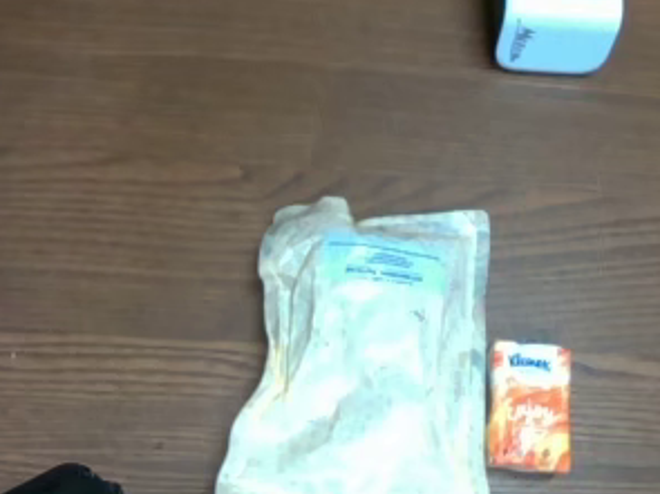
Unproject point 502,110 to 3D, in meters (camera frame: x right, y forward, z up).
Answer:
(0.130, 0.534, 0.103)

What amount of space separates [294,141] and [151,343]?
164mm

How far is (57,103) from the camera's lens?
1.705ft

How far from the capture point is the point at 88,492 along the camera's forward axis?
0.326 ft

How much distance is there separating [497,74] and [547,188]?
10.1cm

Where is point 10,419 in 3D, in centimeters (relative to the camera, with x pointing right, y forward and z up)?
(-17.5, 44.0, -9.6)

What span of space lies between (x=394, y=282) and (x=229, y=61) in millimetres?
215

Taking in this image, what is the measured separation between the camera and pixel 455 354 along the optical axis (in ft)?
1.449

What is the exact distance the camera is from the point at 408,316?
1.423 ft

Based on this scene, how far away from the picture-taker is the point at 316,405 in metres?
0.416

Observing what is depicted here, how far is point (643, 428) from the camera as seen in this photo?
0.444 meters

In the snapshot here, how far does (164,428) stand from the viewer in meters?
0.439

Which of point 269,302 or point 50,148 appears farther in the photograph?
point 50,148

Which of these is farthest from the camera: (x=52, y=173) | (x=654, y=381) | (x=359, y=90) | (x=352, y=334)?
(x=359, y=90)

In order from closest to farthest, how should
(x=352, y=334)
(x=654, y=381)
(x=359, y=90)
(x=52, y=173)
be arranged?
(x=352, y=334) → (x=654, y=381) → (x=52, y=173) → (x=359, y=90)

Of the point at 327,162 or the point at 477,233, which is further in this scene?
the point at 327,162

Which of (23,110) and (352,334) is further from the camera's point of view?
(23,110)

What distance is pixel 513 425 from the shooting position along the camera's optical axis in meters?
0.415

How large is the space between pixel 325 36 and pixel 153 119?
139 mm

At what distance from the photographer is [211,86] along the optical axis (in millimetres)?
531

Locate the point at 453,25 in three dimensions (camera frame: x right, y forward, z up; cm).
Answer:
(9.7, 56.2, 17.4)

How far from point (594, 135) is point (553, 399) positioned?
0.716 feet

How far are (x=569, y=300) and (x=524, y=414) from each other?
9.9cm
